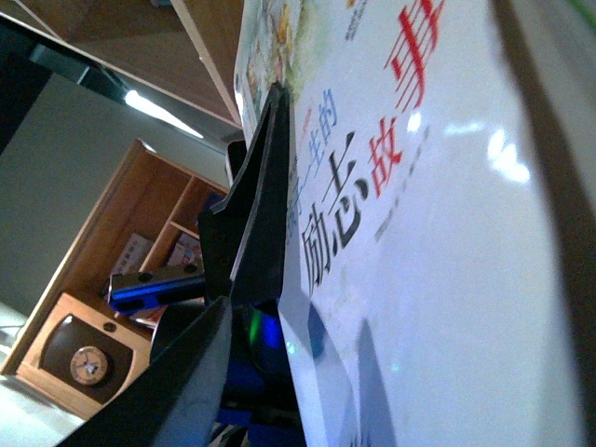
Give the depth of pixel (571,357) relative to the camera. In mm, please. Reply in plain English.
Depth: 54 millimetres.
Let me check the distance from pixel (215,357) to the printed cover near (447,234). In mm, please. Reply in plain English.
~62 millimetres
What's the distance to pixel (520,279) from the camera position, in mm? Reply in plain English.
It's roughly 59 millimetres from the lens.
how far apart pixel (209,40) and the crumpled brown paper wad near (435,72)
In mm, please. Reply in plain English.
This image doesn't seem to have a crumpled brown paper wad in it.
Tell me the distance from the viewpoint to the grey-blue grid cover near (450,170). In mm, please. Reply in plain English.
I don't see a grey-blue grid cover.
